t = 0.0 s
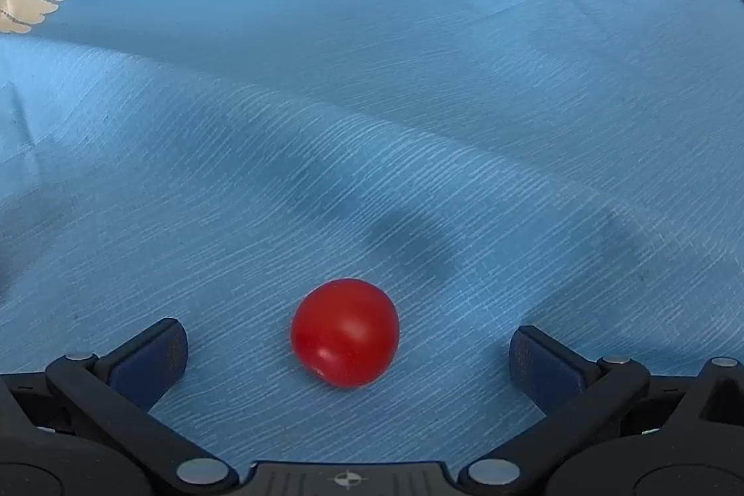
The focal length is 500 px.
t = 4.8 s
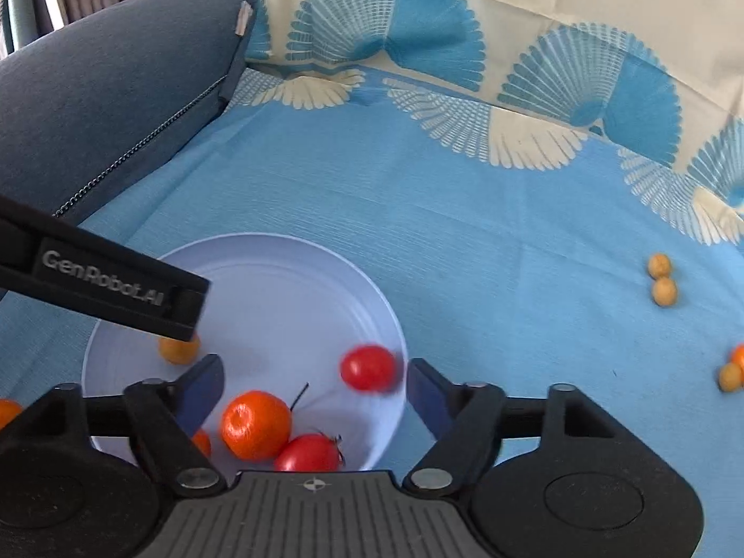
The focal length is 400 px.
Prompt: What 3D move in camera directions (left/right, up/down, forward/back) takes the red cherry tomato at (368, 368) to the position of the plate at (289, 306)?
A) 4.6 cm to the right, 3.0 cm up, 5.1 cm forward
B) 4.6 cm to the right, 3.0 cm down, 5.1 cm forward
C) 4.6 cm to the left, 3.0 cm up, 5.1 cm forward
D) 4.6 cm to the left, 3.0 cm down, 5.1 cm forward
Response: C) 4.6 cm to the left, 3.0 cm up, 5.1 cm forward

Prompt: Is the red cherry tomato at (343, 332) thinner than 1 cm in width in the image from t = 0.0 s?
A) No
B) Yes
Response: A) No

